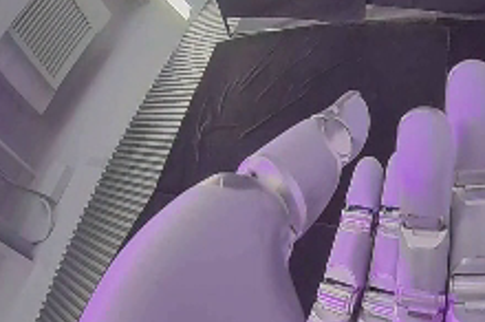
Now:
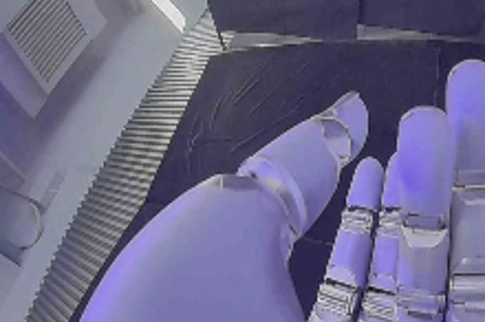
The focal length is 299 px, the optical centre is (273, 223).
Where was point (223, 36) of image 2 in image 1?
[229, 22]
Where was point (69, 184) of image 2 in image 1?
[79, 177]
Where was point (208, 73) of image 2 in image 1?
[214, 61]
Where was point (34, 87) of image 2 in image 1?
[41, 83]
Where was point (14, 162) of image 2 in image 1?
[23, 158]
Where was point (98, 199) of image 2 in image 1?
[107, 191]
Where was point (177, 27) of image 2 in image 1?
[182, 16]
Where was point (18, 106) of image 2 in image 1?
[26, 103]
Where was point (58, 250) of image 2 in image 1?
[69, 243]
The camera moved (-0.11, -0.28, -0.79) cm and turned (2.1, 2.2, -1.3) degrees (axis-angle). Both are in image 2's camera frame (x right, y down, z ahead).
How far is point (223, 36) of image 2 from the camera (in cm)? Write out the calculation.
Same point in image 1: (229, 22)
Lens distortion: too large to triangulate
Depth ≈ 135.3 cm
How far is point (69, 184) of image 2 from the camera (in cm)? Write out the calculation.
Same point in image 1: (79, 177)
Lens distortion: too large to triangulate
Depth ≈ 136.4 cm
